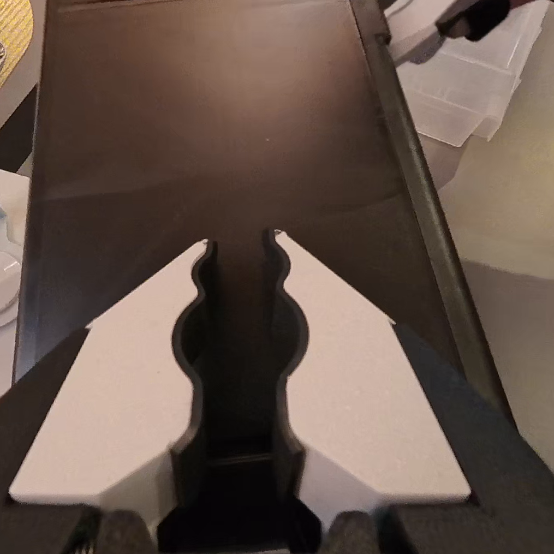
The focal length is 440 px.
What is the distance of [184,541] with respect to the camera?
12.2 cm

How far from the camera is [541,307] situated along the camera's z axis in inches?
15.57

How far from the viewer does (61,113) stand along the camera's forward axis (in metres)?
0.183

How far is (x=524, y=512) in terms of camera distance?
0.063 meters

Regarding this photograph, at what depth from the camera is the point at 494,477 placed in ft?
0.220

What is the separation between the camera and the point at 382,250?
0.163m

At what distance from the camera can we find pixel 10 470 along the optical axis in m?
0.062

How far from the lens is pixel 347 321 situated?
0.320 feet

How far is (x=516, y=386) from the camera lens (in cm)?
36.6

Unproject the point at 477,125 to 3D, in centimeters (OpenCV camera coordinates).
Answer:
(18.1, -13.8, 42.5)
